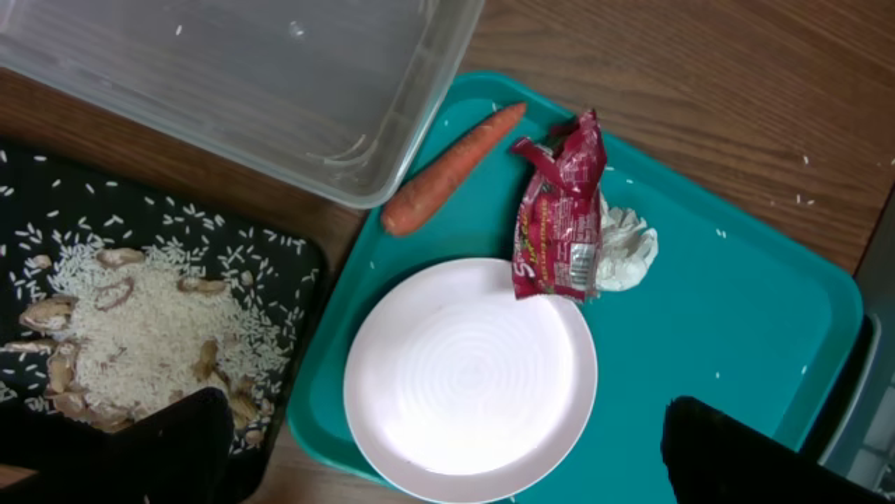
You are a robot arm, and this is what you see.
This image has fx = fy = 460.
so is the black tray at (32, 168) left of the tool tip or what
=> Yes.
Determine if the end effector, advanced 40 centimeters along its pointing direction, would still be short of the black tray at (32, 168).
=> No.
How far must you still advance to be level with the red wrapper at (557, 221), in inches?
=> Roughly 8.7 inches.
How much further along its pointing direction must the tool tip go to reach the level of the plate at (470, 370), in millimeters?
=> Roughly 196 millimeters.
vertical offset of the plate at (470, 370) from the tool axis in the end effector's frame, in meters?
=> Down: 0.155 meters.
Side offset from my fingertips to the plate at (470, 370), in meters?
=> Right: 0.017 meters.
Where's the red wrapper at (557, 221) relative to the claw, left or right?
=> Right.
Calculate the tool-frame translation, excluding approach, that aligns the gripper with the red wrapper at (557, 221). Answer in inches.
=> Right: 3.0 inches, down: 1.8 inches.
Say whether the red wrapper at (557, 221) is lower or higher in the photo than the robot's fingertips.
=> Higher.
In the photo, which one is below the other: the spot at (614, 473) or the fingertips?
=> The spot at (614, 473).
